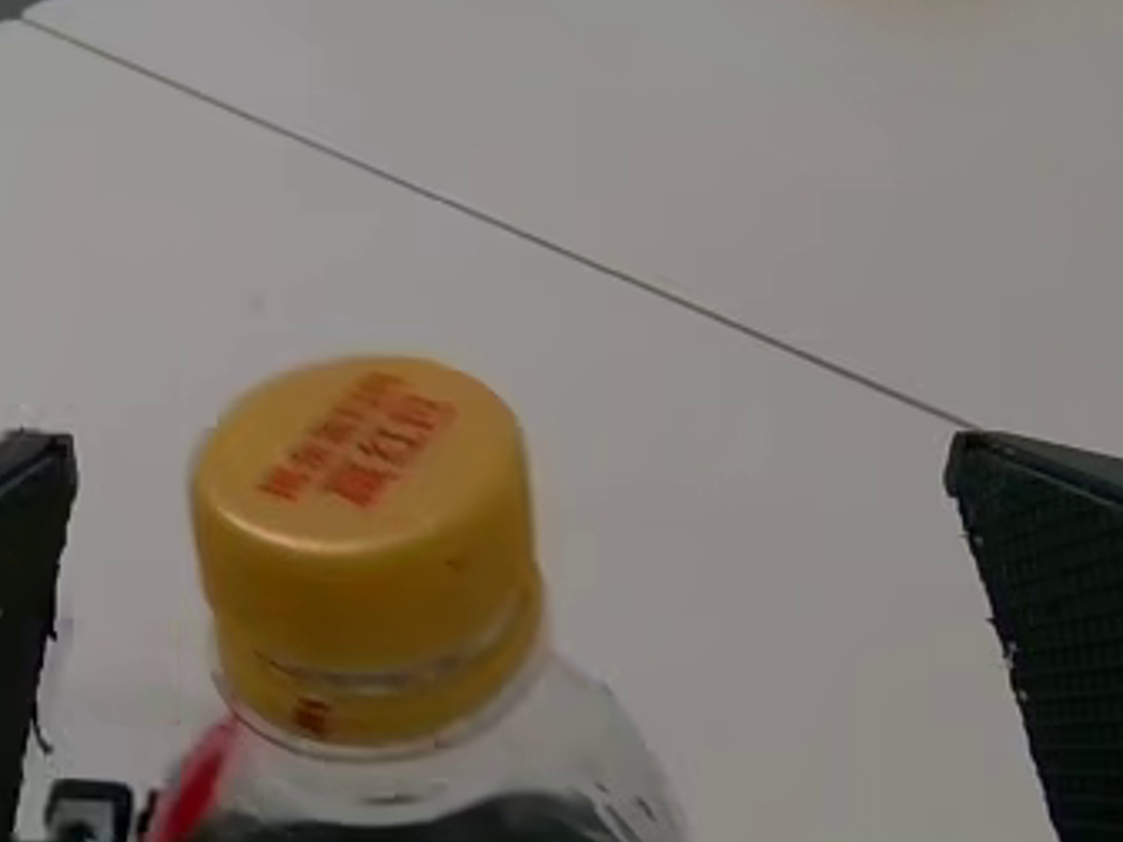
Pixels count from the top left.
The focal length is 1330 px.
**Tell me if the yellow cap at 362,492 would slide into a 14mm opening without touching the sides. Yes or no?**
No

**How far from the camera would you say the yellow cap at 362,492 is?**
0.101m

